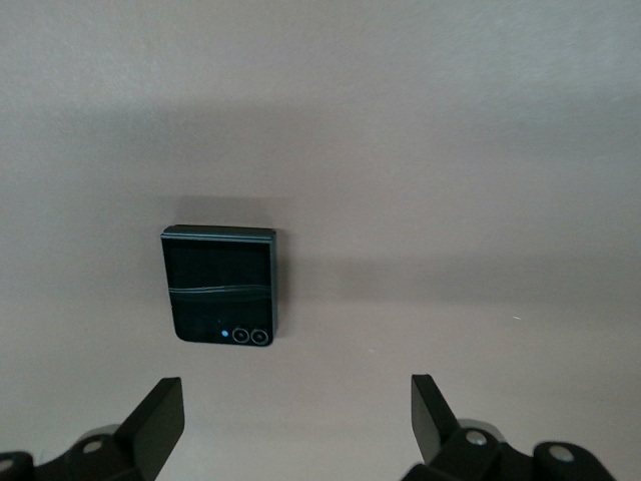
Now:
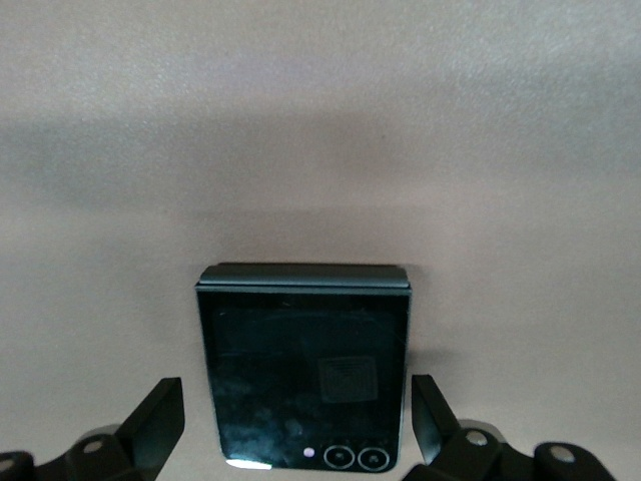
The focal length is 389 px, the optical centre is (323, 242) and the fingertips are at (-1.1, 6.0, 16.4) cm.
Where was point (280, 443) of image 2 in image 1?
[208, 327]
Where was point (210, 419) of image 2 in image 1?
[169, 313]
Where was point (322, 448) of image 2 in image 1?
[231, 330]
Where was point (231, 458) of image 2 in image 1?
[181, 336]
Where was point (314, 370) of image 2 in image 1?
[225, 283]
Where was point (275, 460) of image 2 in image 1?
[206, 338]
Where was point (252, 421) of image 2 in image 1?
[193, 314]
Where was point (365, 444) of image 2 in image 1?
[254, 327]
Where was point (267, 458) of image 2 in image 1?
[201, 336]
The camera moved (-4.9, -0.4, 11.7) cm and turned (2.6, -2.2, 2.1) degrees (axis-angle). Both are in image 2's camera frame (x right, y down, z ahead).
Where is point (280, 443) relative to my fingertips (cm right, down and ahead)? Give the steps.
In image 1: (208, 327)
Lens distortion: small
Without the rotation = (208, 327) rotated by (-2.6, 2.2, -2.1) degrees = (226, 349)
Shift in y = 349 − 443 = -94 px
Pixels from centre = 349 − 242 = 107 px
Depth = (focal length × move down − pixels from centre × move ahead) ÷ shift = (389 × (-0.4) − 107 × 11.7) ÷ (-94) = (-155.6 − 1251.9) ÷ (-94) = -1407.5 ÷ (-94) = 15.0 cm
Right of the camera = (x − centre x) × depth ÷ focal length = (280 − 323) × 15.0 ÷ 389 = -1.7 cm
Down from the camera = (y − centre y) × depth ÷ focal length = (443 − 242) × 15.0 ÷ 389 = 7.8 cm
From the fingertips = (right, down, depth) − fingertips = (-1.7, 7.8, 15.0) − (-1.1, 6.0, 16.4) = (-0.6, 1.8, -1.4) cm
Between the fingers? maybe
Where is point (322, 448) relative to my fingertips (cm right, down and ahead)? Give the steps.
In image 1: (231, 330)
Lens distortion: small
Without the rotation = (231, 330) rotated by (-2.6, 2.2, -2.1) degrees = (249, 351)
Shift in y = 351 − 448 = -97 px
Pixels from centre = 351 − 242 = 109 px
Depth = (focal length × move down − pixels from centre × move ahead) ÷ shift = (389 × (-0.4) − 109 × 11.7) ÷ (-97) = (-155.6 − 1275.3) ÷ (-97) = -1430.9 ÷ (-97) = 14.8 cm
Right of the camera = (x − centre x) × depth ÷ focal length = (322 − 323) × 14.8 ÷ 389 = 0.0 cm
Down from the camera = (y − centre y) × depth ÷ focal length = (448 − 242) × 14.8 ÷ 389 = 7.8 cm
From the fingertips = (right, down, depth) − fingertips = (0.0, 7.8, 14.8) − (-1.1, 6.0, 16.4) = (1.1, 1.8, -1.6) cm
Between the fingers? maybe
